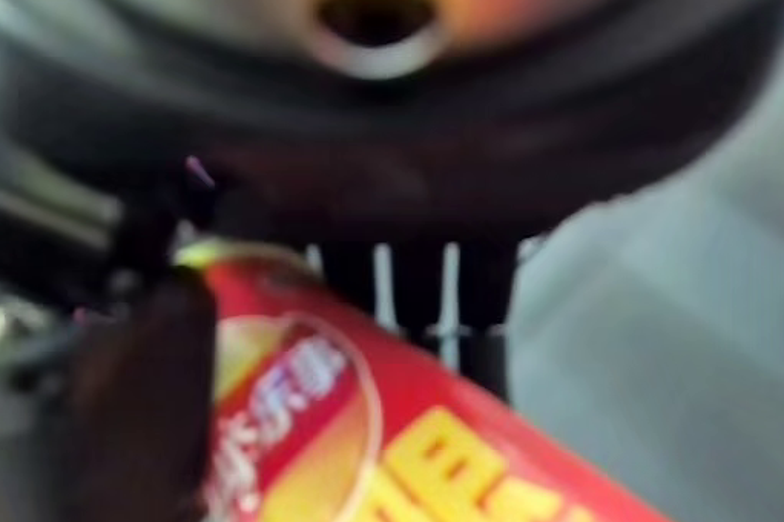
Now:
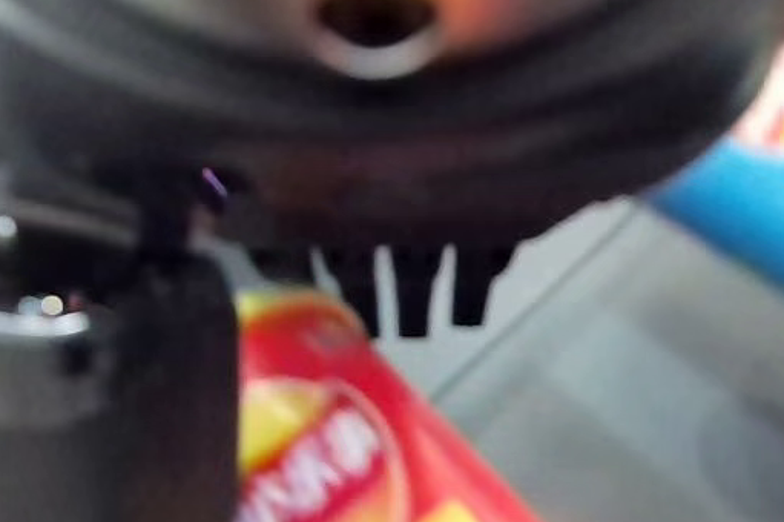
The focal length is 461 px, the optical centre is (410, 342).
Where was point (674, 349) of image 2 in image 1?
[753, 221]
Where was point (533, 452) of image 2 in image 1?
[602, 338]
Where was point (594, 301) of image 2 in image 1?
hidden
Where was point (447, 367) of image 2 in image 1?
hidden
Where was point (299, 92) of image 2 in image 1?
on the gripper
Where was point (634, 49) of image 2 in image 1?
on the gripper
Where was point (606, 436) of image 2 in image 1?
[681, 317]
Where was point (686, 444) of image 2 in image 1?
[769, 318]
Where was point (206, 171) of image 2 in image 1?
on the gripper
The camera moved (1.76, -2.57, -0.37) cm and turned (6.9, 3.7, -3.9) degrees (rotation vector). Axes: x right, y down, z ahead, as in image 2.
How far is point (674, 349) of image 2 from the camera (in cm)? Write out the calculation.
Match in image 1: (753, 221)
Lens distortion: small
Corrected for the turn = (753, 221) rotated by (-6.9, -3.7, 3.9) degrees = (708, 304)
Shift in y = 304 − 349 = -45 px
Pixels from centre = 304 − 342 = -38 px
Depth = (focal length × move down − pixels from centre × move ahead) / shift = (461 × (-2.57) − (-38) × (-0.37)) / (-45) = (-1184.77 − 14.06) / (-45) = -1198.83 / (-45) = 26.6 cm
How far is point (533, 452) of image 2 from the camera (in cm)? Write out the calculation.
Match in image 1: (602, 338)
Lens distortion: small
Corrected for the turn = (602, 338) rotated by (-6.9, -3.7, 3.9) degrees = (567, 405)
Shift in y = 405 − 452 = -47 px
Pixels from centre = 405 − 342 = 63 px
Depth = (focal length × move down − pixels from centre × move ahead) / shift = (461 × (-2.57) − 63 × (-0.37)) / (-47) = (-1184.77 − (-23.31)) / (-47) = -1161.46 / (-47) = 24.7 cm
